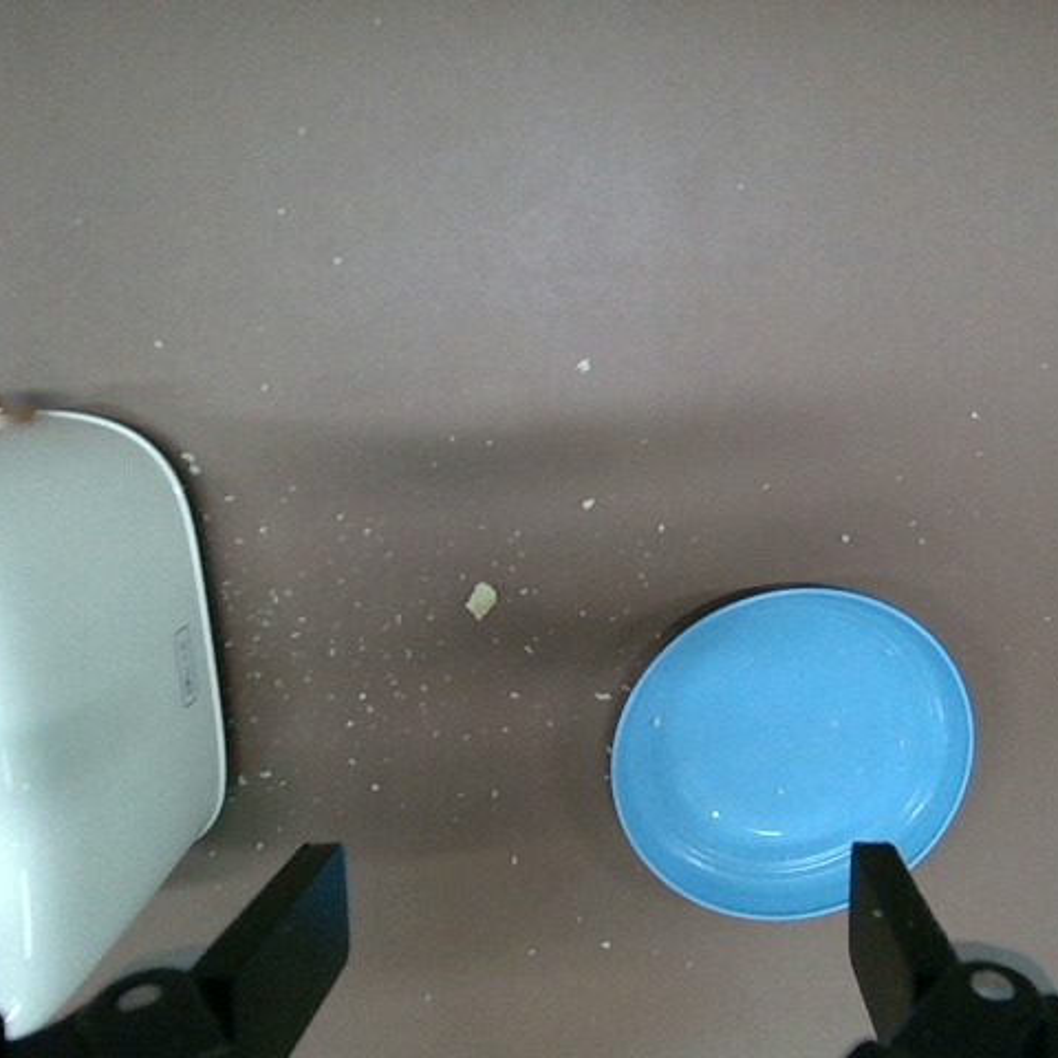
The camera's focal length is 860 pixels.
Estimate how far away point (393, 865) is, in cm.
48.0
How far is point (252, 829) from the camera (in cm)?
46.7
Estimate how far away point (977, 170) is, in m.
0.413
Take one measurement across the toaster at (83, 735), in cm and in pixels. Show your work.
True size: about 23.6 cm
Opposite edges: (83, 415), (83, 981)
Apparent size = 981 - 415 = 566 px
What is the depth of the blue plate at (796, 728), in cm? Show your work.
True size: about 19.8 cm
Opposite edges: (633, 847), (946, 657)
Apparent size = sqrt((946 - 633)^2 + (847 - 657)^2) = 366 px
Depth = focal length * true size / apparent size = 860 * 19.8 / 366 = 46.5 cm
